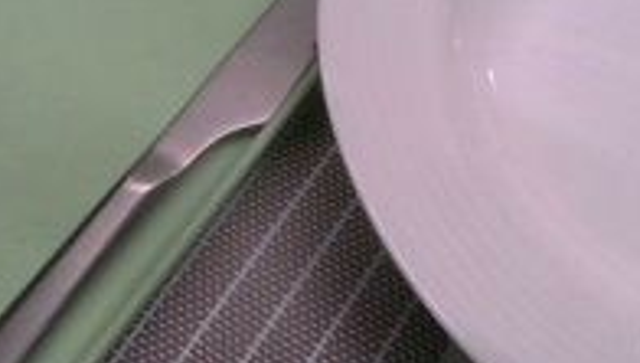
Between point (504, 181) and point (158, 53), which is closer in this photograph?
point (504, 181)

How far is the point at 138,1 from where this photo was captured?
0.674ft

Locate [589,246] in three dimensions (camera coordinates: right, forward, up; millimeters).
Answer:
(64, 178, -16)

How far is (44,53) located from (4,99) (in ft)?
0.058

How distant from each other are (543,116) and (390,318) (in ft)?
0.218

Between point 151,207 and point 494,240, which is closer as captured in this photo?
point 494,240

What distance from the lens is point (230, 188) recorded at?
0.175 m

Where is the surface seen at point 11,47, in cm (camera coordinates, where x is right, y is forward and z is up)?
(-8.9, 19.6, 3.9)

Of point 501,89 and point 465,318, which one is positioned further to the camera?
point 501,89

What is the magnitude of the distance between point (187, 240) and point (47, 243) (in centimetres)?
3.8

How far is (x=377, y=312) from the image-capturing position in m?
0.175

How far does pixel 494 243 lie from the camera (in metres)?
0.159

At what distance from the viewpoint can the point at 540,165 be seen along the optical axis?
18.5cm

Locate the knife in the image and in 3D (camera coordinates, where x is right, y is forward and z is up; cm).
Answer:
(210, 129), at (-3.0, 19.0, 1.4)

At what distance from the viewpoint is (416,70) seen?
0.173m

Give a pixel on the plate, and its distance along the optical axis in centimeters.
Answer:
(602, 37), 20.2 centimeters

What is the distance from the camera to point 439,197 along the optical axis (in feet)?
0.526

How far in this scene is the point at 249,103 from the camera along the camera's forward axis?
0.194 meters

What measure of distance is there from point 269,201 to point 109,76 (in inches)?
2.31
